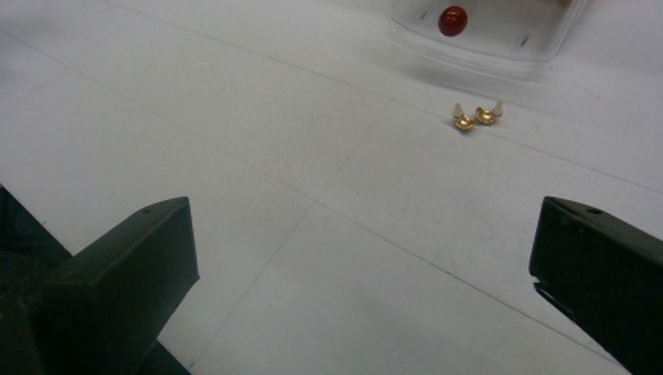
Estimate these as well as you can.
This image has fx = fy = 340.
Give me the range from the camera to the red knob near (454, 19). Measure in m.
Its depth is about 0.203 meters.
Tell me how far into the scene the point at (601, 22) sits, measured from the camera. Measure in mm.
Roughly 241 millimeters from the viewpoint.
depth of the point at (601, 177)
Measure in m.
It's 0.182 meters away.
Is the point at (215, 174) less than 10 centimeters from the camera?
Nope.
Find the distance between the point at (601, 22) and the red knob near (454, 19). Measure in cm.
It's about 12.6 centimeters.
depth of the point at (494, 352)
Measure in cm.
Estimated at 14.9 centimeters.
